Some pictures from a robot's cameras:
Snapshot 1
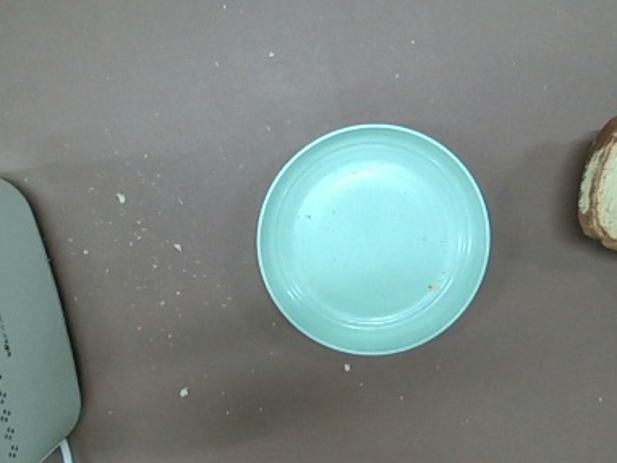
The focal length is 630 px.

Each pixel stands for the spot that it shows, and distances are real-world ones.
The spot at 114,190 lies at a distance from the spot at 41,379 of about 17 cm.
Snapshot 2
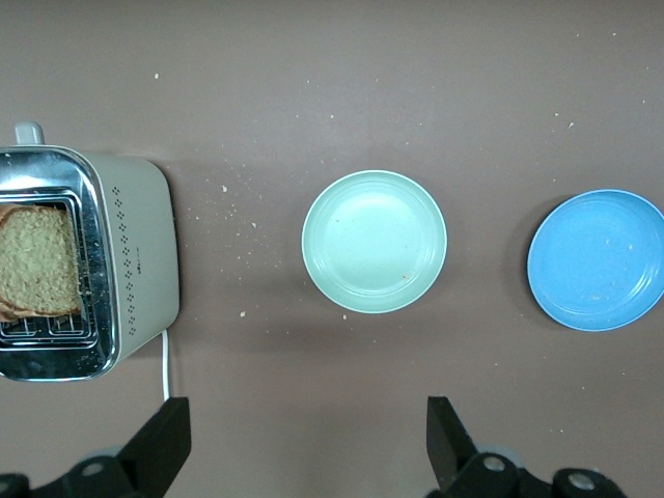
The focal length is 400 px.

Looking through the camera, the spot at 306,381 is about 61 cm away.
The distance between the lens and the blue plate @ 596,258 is 56 cm.
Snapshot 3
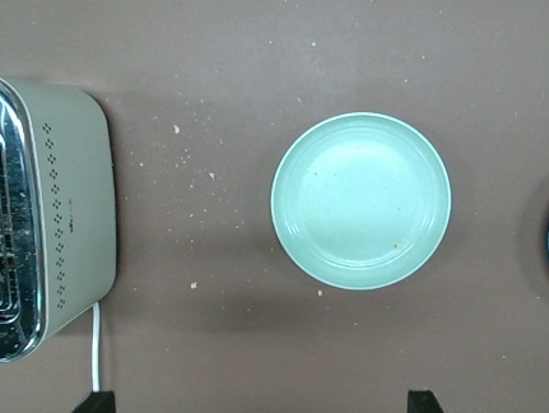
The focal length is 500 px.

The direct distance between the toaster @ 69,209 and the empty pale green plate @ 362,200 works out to 31 cm.
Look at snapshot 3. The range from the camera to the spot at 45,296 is 43 cm.
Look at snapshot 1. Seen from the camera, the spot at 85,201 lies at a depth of 55 cm.
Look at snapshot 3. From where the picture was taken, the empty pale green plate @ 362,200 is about 56 cm away.
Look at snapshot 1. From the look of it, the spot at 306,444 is 57 cm from the camera.
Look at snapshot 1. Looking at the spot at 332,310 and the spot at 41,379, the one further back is the spot at 332,310.
